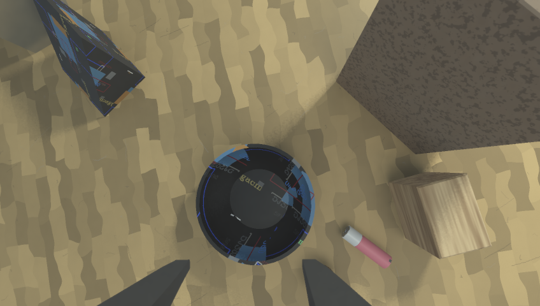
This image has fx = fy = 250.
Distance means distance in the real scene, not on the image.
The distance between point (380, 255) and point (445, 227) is 7.0 centimetres.
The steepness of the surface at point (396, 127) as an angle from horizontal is 90°.
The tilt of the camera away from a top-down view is 6°.
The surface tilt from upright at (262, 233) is 42°.
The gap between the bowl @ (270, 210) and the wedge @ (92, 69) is 13.5 centimetres.
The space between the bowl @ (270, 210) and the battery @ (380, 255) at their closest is 4.3 centimetres.
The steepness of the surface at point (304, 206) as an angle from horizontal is 61°.
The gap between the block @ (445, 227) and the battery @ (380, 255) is 2.3 centimetres.
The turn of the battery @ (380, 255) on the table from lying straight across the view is 37°.
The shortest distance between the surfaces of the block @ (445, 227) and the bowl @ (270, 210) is 7.9 centimetres.
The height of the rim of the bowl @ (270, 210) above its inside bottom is 3.6 centimetres.
